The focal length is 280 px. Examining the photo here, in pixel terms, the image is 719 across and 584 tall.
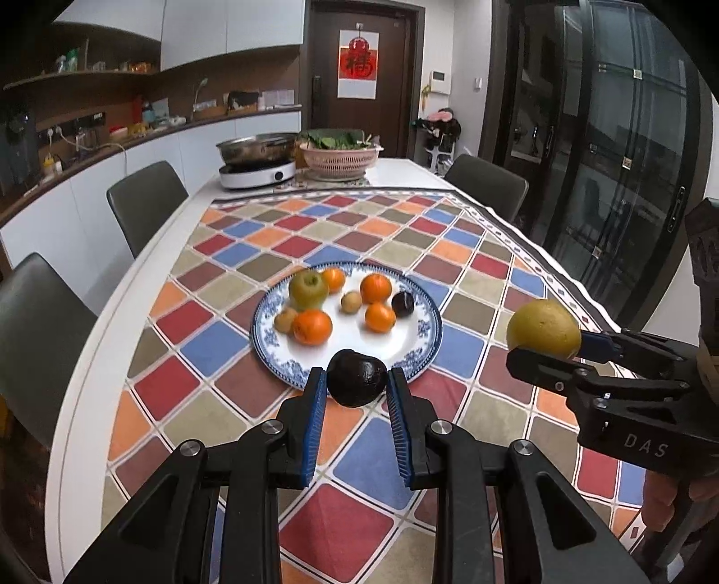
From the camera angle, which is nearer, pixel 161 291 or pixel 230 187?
pixel 161 291

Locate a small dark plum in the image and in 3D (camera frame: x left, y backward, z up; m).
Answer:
(357, 378), at (0.001, -0.112, -0.036)

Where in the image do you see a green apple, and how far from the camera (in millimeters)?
(308, 290), 306 millimeters

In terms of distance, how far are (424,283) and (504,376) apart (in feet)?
0.58

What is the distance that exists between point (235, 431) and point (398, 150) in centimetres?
254.8

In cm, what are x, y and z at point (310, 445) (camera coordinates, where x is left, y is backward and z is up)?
(1.5, -7.2, -4.5)

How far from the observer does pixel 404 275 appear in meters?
0.41

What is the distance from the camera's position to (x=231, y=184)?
70.1cm

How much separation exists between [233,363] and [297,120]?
1855 mm

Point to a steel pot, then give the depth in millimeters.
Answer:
[257, 157], 681 millimeters

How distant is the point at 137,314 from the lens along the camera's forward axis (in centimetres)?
30.9

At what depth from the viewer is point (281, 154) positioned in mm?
711

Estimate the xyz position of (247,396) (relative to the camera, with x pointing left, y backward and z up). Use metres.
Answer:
(0.108, -0.237, -0.099)

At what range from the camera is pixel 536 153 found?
211.1cm

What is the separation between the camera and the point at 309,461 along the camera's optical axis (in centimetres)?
6.8

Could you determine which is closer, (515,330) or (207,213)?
(515,330)

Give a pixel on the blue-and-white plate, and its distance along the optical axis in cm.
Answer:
[414, 360], 26.9 cm

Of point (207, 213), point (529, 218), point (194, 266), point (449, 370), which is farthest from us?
point (529, 218)

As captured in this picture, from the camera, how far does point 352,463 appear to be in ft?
0.64

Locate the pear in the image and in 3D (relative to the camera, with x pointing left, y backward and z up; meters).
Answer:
(543, 330), at (-0.102, -0.128, -0.020)

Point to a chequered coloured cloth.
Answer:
[251,252]

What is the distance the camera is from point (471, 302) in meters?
0.36

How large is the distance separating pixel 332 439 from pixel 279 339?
0.12 meters
